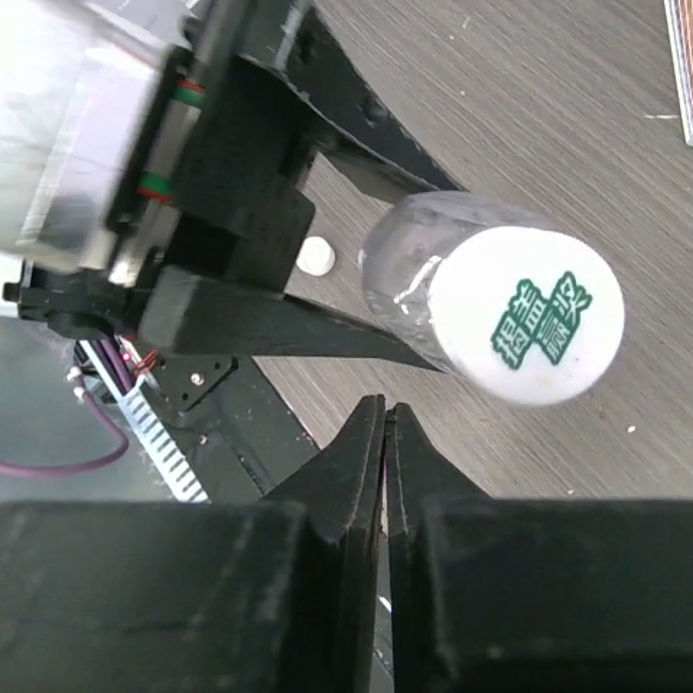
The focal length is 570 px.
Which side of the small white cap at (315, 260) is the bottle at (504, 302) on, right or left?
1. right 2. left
1
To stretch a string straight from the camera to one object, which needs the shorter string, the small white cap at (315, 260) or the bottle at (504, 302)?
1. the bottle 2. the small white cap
1
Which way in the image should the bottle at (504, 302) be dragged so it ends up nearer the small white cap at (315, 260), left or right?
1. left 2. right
1
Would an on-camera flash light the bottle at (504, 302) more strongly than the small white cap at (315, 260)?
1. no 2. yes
2
